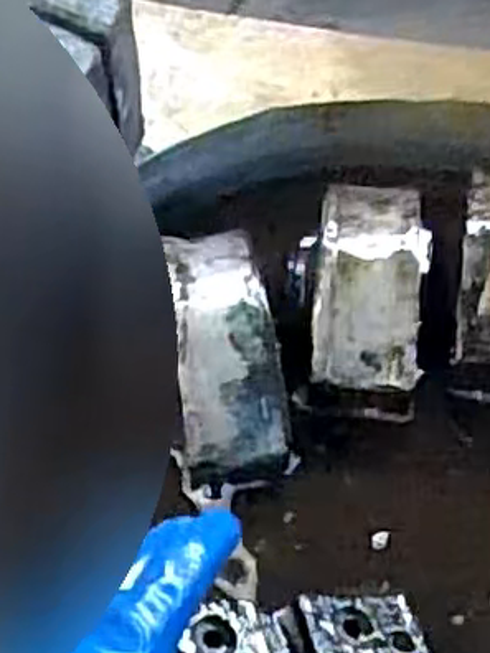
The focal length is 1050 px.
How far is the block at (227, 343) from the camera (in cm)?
64.1
